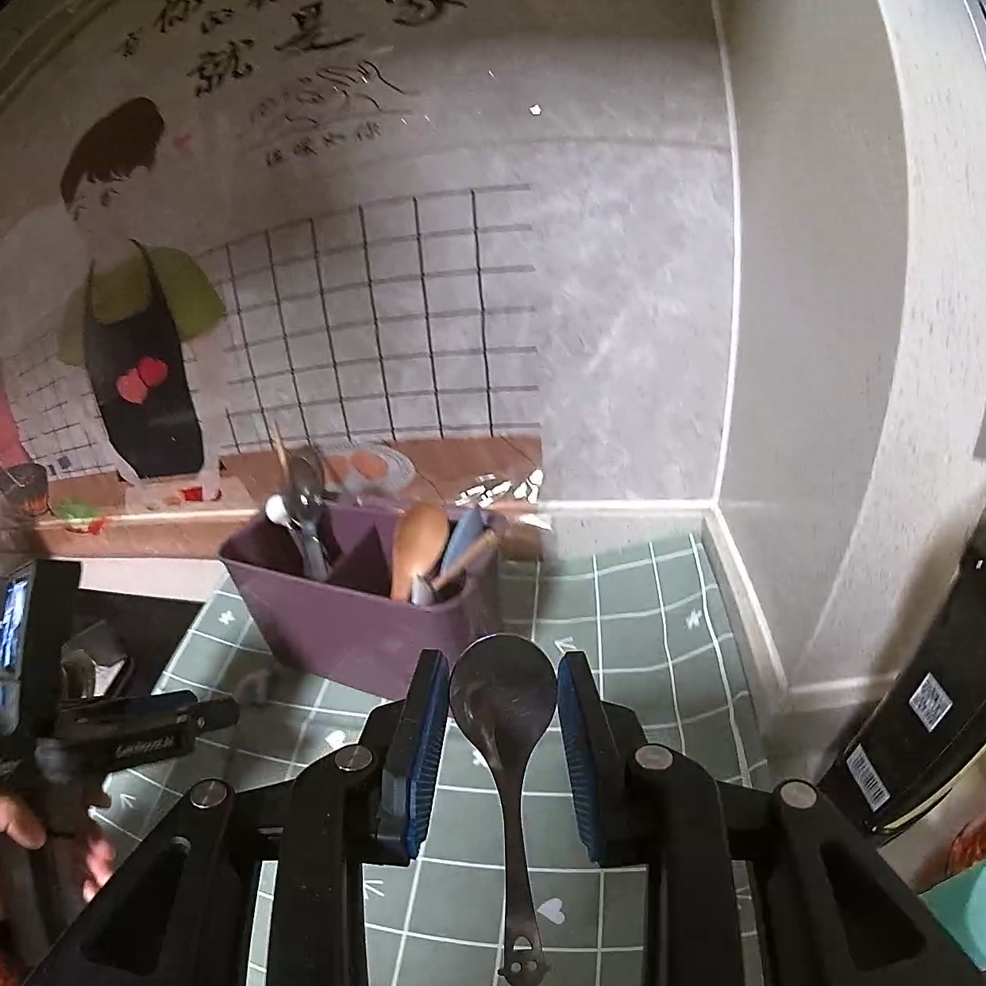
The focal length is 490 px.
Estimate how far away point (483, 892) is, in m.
0.208
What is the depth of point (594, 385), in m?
0.348
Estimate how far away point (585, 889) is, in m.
0.205
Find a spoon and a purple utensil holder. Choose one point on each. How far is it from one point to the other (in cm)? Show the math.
Spoon: pixel (420, 539), depth ≈ 28.3 cm
Purple utensil holder: pixel (340, 629), depth ≈ 28.7 cm
Offset across the image ≈ 7.6 cm
Depth offset = 28.7 − 28.3 = 0.4 cm
Straight-line distance = √(offset across the image² + depth offset²) = √(7.6² + 0.4²) = 7.6 cm
